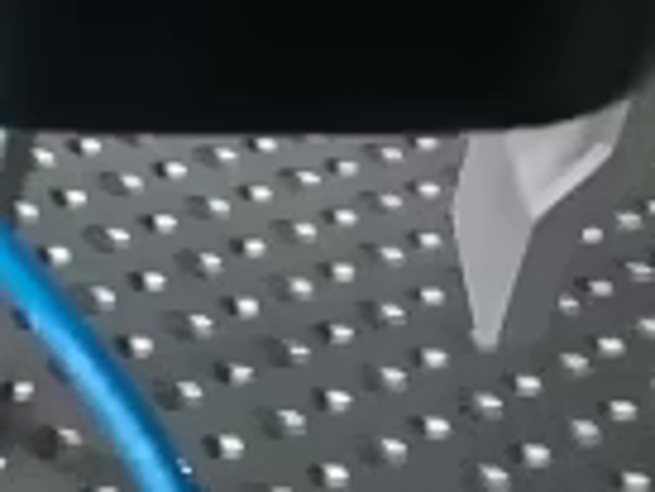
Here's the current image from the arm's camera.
which one is more distant the surface at column 265, row 164 or the surface at column 303, row 484
It's the surface at column 265, row 164.
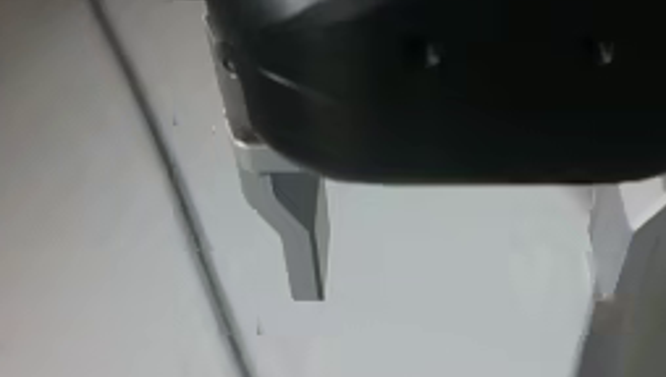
which one is more distant the surface at column 263, row 310 or the surface at column 87, row 168
It's the surface at column 87, row 168.
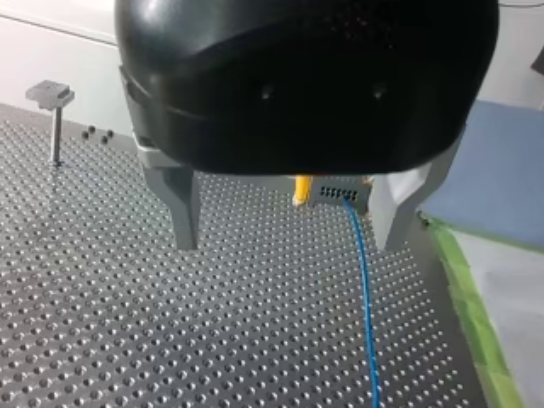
which one is more distant the flat-headed post seen at column 55, row 116 or the surface at column 539, row 29
It's the surface at column 539, row 29.
